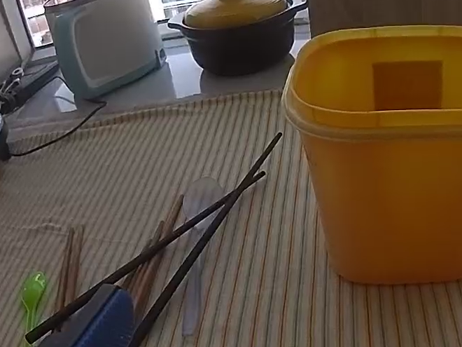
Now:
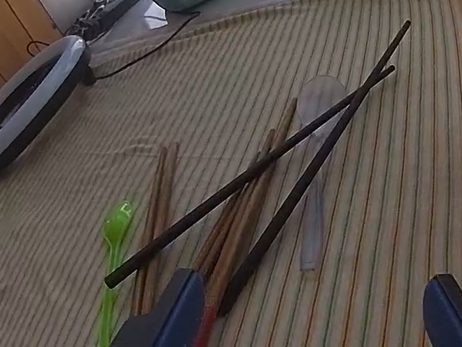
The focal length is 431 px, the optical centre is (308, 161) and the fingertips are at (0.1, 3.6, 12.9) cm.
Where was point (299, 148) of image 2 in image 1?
[183, 238]
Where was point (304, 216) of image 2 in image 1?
[185, 293]
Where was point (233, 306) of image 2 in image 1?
out of view
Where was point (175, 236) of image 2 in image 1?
[82, 304]
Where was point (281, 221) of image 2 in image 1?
[167, 296]
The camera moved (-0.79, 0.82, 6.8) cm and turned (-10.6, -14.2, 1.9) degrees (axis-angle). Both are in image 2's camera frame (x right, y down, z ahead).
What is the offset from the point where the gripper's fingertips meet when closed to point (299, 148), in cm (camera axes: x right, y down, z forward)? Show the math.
In image 1: (183, 238)
Lens distortion: too large to triangulate
Estimated depth ≈ 29.1 cm
Right of the camera = (x - centre x) · depth / focal length = (299 - 308) · 29.1 / 431 = -0.6 cm
Down from the camera = (y - centre y) · depth / focal length = (148 - 161) · 29.1 / 431 = -0.9 cm
Offset = (right, down, depth) - fingertips = (-0.6, -0.9, 29.1) - (0.1, 3.6, 12.9) = (-0.7, -4.5, 16.2) cm
If I closed now, would that point be between the fingertips? no
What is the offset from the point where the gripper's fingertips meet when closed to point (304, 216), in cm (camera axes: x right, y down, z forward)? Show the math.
In image 1: (185, 293)
Lens distortion: too large to triangulate
Estimated depth ≈ 25.0 cm
Right of the camera = (x - centre x) · depth / focal length = (304 - 308) · 25.0 / 431 = -0.2 cm
Down from the camera = (y - centre y) · depth / focal length = (216 - 161) · 25.0 / 431 = 3.2 cm
Offset = (right, down, depth) - fingertips = (-0.2, 3.2, 25.0) - (0.1, 3.6, 12.9) = (-0.3, -0.4, 12.1) cm
If I closed now, would that point be between the fingertips? no
